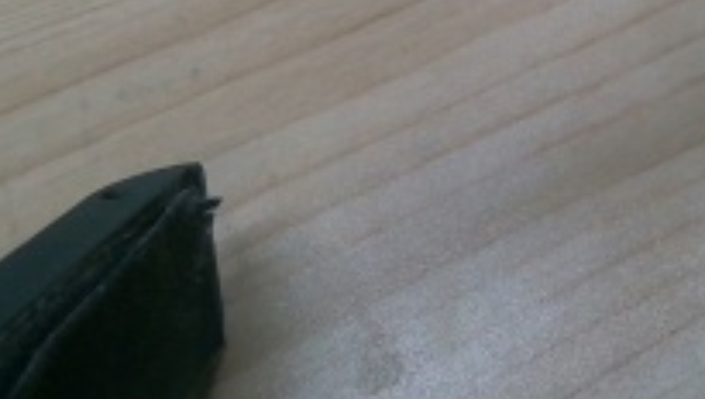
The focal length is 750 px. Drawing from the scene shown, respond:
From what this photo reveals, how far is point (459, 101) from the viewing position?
10.9cm

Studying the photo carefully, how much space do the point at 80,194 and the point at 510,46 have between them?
0.215 ft

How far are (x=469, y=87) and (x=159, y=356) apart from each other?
0.056 meters

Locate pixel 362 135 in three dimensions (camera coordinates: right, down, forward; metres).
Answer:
(0.002, -0.009, 0.110)

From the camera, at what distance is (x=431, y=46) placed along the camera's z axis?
11.4 centimetres

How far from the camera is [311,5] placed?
4.74 inches

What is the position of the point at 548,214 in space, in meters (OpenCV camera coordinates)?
(0.027, 0.002, 0.100)

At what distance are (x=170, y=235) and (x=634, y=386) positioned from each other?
57mm

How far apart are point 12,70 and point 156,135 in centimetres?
2.7

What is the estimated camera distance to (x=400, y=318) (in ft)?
0.323

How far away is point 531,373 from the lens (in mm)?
93

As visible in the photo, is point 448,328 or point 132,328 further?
point 448,328

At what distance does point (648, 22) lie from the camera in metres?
0.109

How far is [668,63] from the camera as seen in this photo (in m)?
0.105

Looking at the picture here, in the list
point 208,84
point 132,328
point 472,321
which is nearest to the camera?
point 132,328

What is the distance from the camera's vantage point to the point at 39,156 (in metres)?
0.118

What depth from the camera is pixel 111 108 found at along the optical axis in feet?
0.390

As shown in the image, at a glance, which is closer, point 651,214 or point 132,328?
point 132,328

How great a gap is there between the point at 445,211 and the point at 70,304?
0.050 meters

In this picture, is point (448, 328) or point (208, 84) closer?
point (448, 328)

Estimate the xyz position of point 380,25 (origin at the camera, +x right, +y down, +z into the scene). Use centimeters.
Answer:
(0.5, -2.7, 11.7)

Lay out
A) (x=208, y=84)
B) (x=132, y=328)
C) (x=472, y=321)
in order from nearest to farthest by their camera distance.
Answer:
(x=132, y=328) < (x=472, y=321) < (x=208, y=84)

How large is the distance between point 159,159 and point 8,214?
21 millimetres
